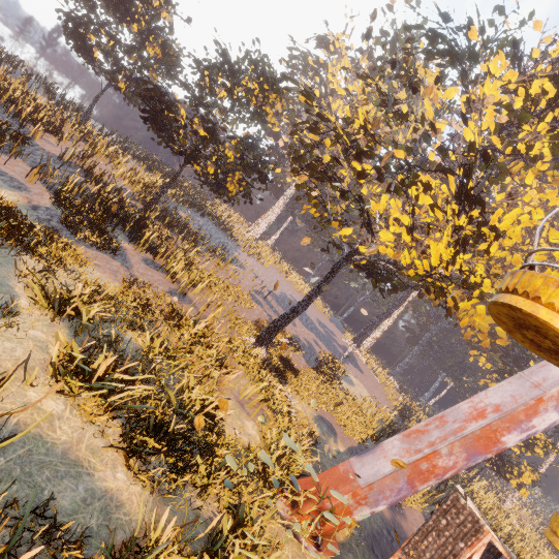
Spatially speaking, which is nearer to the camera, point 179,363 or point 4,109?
point 179,363

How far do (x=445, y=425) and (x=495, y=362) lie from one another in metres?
34.1

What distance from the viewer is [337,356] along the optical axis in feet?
96.1

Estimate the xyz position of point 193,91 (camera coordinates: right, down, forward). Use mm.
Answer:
(-4909, -10718, 19563)

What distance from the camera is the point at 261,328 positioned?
2072 cm

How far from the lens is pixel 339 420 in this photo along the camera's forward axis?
18.0 meters

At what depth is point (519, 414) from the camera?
9106 mm

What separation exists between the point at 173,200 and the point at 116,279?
1908 cm

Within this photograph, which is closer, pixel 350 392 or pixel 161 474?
pixel 161 474

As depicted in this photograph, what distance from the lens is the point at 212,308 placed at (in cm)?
1774

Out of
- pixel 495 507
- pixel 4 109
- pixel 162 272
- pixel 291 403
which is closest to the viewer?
pixel 291 403

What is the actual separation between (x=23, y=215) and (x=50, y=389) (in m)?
7.47

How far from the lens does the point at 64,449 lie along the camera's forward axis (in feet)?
18.8

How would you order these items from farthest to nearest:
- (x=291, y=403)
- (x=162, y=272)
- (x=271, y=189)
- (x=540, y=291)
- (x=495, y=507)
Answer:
(x=271, y=189) → (x=495, y=507) → (x=162, y=272) → (x=291, y=403) → (x=540, y=291)

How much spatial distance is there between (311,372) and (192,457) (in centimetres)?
1340

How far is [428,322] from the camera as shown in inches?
2738

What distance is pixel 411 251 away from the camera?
43.9 feet

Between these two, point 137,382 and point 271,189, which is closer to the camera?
point 137,382

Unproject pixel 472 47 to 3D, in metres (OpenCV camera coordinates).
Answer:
(7.65, -9.15, 13.50)

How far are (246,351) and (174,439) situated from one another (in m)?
7.94

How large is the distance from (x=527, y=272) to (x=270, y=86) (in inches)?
736

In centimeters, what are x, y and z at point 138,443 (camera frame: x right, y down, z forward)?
(-286, 336, 660)

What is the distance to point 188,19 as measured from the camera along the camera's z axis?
3013 centimetres
